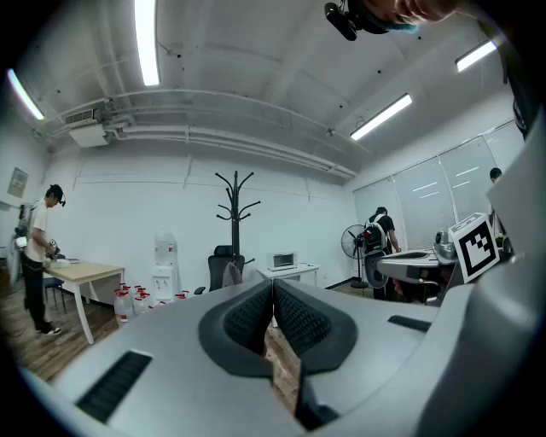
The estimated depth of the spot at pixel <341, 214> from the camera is 328 cm.
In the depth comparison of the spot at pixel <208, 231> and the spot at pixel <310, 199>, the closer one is the spot at pixel <208, 231>.
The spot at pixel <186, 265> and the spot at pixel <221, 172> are 175 cm apart.
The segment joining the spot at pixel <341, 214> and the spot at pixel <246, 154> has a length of 284 cm.
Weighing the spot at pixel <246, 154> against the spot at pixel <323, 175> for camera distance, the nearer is the spot at pixel <246, 154>.
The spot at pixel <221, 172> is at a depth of 228 cm.
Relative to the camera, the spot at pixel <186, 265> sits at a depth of 176 cm.
